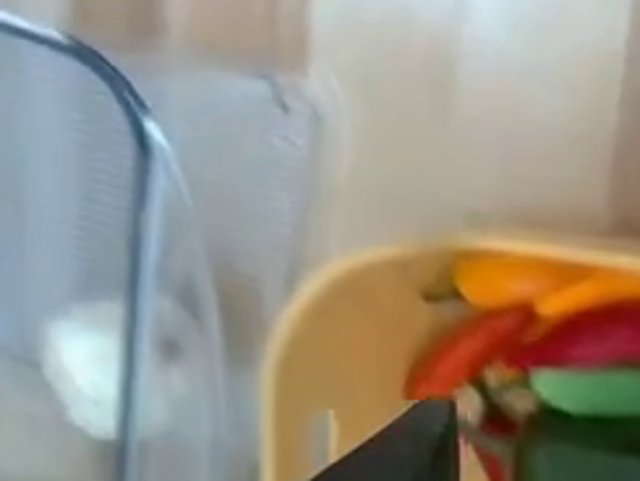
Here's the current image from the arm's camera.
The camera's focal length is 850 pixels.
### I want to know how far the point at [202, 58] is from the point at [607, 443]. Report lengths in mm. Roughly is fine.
roughly 159 mm

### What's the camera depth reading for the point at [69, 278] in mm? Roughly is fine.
roughly 302 mm

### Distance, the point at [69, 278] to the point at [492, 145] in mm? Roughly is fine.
roughly 150 mm

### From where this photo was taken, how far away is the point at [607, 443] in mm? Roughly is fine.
roughly 207 mm

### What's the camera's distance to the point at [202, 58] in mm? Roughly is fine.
roughly 263 mm

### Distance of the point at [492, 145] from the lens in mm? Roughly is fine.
roughly 234 mm

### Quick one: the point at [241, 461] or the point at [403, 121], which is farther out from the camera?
the point at [241, 461]

